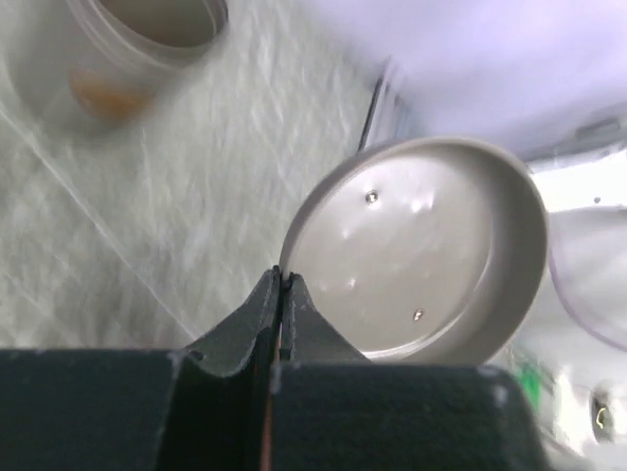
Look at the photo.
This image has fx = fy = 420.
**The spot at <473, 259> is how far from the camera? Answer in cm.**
18.1 centimeters from the camera.

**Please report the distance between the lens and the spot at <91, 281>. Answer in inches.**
Somewhere near 13.2 inches.

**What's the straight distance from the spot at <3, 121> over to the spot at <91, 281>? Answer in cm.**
Just about 13.9 centimeters.

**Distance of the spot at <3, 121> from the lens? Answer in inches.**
It's about 12.1 inches away.

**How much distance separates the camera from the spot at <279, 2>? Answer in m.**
Estimated at 0.555 meters.

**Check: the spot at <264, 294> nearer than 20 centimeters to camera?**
Yes.

